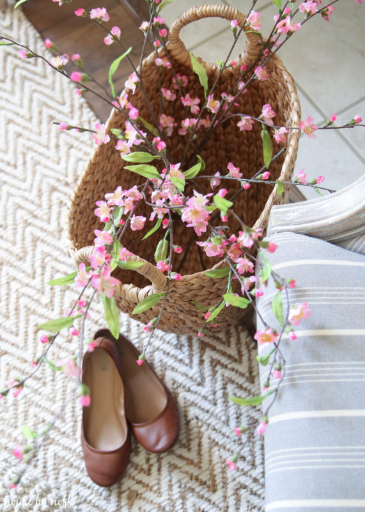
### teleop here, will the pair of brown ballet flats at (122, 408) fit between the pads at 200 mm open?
yes

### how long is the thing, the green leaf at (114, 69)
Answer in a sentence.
I'd put the green leaf at (114, 69) at 57 mm.

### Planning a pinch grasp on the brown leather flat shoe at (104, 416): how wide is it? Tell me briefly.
Close to 70 mm.

